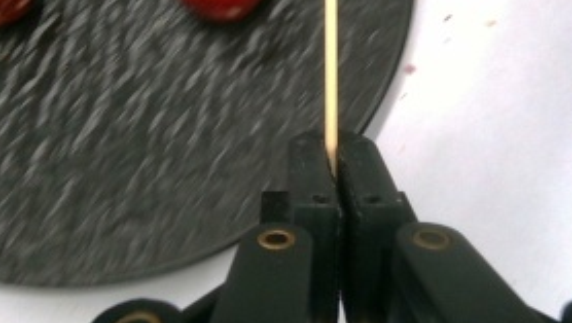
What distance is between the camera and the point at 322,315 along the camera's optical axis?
0.082 meters

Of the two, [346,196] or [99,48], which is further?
[99,48]

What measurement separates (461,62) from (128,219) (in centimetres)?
12.2

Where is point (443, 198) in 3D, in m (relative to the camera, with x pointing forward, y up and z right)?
(0.148, -0.012, 0.052)

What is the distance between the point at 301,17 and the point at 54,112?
86 millimetres

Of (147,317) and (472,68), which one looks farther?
(472,68)

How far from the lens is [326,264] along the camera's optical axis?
8.0 cm

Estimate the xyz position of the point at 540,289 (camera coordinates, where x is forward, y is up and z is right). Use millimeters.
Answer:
(143, -40, 80)

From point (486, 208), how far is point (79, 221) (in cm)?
12.7

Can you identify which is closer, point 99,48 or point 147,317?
point 147,317

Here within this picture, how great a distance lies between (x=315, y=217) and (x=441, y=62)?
0.336 ft

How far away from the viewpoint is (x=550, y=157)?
150 millimetres

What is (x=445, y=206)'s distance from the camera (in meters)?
0.148

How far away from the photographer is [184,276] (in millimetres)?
144

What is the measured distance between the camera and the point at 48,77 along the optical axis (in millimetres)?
145

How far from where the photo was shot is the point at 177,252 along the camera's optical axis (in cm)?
12.4

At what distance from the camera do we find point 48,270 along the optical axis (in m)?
0.123

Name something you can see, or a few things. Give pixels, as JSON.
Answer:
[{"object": "skewer", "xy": [330, 19]}]
